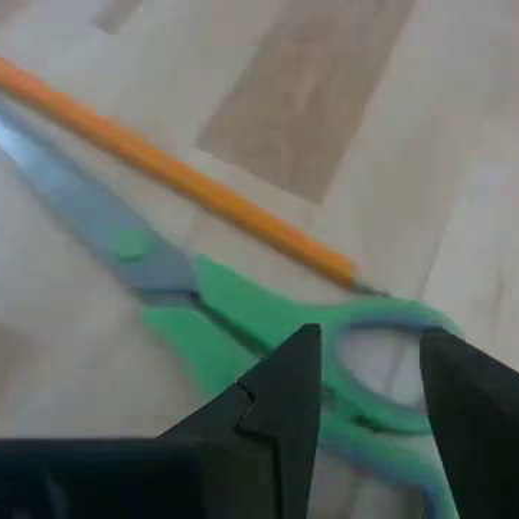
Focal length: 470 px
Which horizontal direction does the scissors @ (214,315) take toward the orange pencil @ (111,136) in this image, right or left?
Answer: left
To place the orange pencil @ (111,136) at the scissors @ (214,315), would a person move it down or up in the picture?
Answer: down
